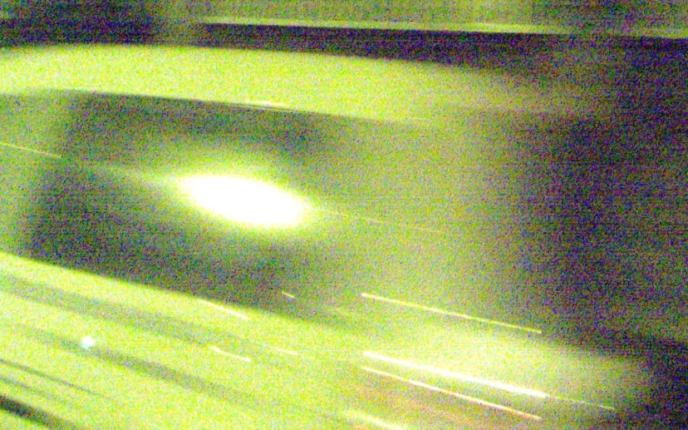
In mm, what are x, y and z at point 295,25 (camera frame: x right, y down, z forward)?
(-437, -1620, 7185)

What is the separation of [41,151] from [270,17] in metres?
5.04

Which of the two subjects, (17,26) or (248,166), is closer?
(248,166)

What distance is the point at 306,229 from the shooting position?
6.83 feet

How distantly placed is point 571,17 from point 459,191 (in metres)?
3.50

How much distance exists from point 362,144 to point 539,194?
508 millimetres

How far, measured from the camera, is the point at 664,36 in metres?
5.56

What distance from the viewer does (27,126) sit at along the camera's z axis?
107 inches

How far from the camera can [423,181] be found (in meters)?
2.02

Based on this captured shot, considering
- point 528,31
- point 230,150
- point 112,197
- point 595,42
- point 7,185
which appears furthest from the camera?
point 528,31

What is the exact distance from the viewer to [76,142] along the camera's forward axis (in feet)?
8.55

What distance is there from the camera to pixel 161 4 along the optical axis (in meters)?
7.89

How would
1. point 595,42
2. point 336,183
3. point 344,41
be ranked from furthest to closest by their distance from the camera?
point 344,41 > point 595,42 > point 336,183

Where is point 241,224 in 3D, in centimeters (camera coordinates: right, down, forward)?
(-27, 2, 216)

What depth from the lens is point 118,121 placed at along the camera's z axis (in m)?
2.51

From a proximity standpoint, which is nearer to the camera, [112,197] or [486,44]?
[112,197]

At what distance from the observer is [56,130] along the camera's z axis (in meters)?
2.65

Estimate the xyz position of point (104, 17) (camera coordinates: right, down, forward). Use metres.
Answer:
(-2.29, -1.83, 7.78)

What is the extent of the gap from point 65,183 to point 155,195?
41cm

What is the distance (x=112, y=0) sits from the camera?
825 centimetres

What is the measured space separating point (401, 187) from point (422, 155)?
100 millimetres

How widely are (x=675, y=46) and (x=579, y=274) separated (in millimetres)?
4662

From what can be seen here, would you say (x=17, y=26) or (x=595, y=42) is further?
(x=17, y=26)
